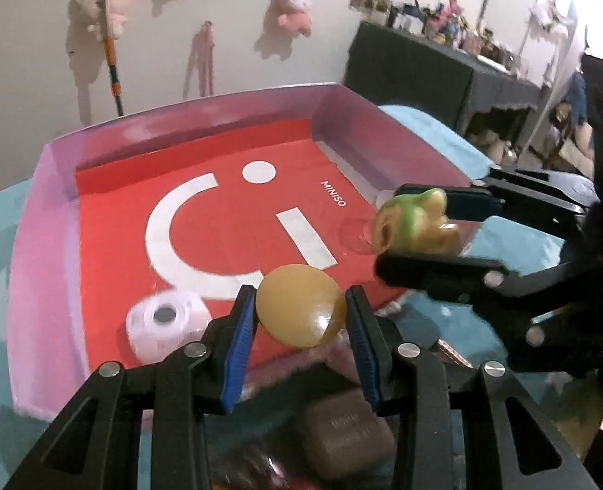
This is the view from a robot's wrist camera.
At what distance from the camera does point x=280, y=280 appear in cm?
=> About 11.8 centimetres
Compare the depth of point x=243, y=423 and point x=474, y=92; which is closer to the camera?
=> Point x=243, y=423
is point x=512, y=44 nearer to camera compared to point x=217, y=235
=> No
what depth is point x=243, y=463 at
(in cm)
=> About 11.4 centimetres
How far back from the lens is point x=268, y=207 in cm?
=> About 25.2 centimetres
